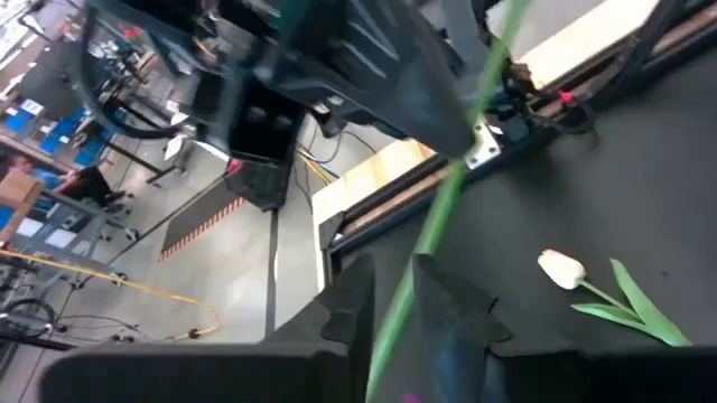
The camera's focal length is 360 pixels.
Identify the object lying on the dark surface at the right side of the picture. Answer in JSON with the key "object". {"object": "tulip"}
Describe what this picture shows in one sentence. A dark gripper holds a long green stem over a dark work surface where a pale tulip lies, with another piece of robotic equipment above and a cluttered workshop in the background.
Based on the hand-eye camera, up or down to aim at the cream tulip at (560,269)? down
What's the remaining forward stroke to the cream tulip at (560,269) (inches)? roughly 10.2 in
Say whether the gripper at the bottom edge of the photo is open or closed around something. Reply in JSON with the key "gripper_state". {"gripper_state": "closed around something"}
